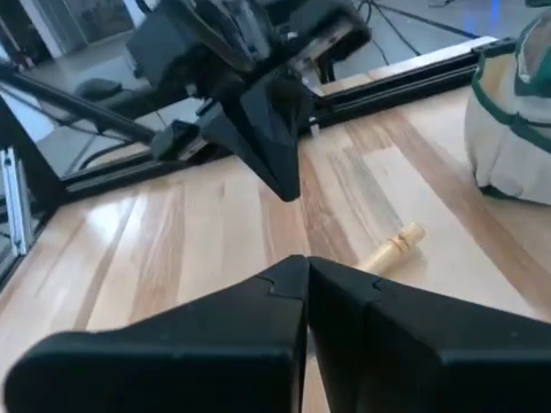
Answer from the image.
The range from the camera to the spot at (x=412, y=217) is 34.4 centimetres.
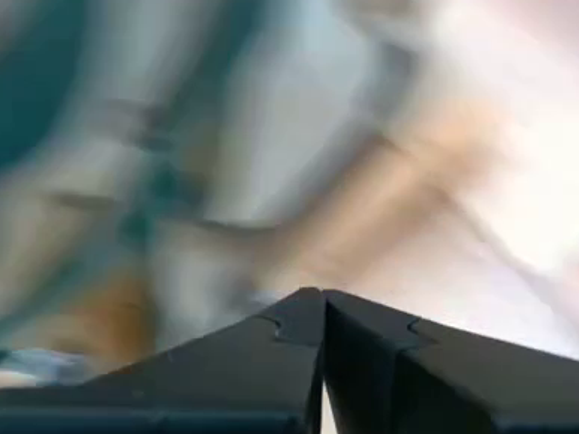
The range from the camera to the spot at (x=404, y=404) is 6.1 centimetres.
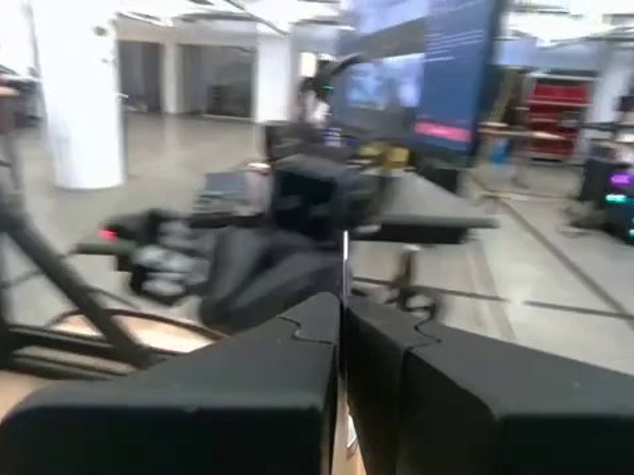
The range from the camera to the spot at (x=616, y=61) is 469.5 centimetres.
